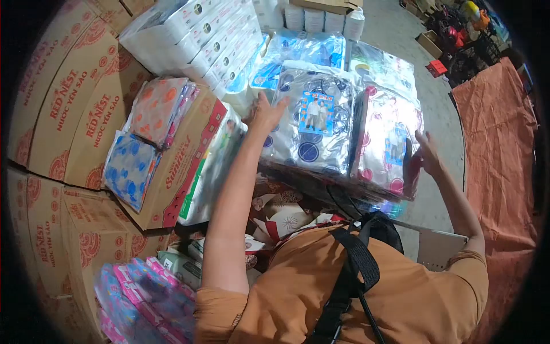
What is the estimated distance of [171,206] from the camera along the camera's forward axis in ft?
1.62

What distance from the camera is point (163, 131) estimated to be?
40.8 cm

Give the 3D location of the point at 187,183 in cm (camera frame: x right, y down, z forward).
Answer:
(-30.9, 4.4, 54.5)

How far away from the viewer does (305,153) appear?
1.257ft

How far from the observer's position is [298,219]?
1.531 feet

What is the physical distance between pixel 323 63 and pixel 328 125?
1.527 ft

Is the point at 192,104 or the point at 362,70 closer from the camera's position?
the point at 192,104

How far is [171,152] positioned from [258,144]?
0.28 metres

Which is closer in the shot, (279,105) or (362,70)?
(279,105)

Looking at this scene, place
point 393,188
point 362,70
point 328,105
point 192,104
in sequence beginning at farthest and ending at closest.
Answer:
point 362,70 → point 192,104 → point 328,105 → point 393,188

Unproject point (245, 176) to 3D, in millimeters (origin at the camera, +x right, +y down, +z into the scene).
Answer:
(-56, 10, 306)

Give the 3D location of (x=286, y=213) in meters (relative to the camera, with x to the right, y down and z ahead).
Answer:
(0.025, 0.119, 0.485)

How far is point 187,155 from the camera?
492mm

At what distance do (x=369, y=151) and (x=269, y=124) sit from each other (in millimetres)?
231

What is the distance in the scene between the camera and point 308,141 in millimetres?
389

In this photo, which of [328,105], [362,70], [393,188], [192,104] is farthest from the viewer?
[362,70]

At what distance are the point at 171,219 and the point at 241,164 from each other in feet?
1.35

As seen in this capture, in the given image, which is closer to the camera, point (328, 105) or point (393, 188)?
point (393, 188)

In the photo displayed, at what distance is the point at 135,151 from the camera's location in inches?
17.07

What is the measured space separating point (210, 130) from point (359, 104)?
1.557 ft

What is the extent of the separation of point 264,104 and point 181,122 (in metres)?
0.27

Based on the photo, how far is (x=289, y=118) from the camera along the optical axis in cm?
40.1

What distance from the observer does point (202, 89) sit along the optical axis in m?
0.45
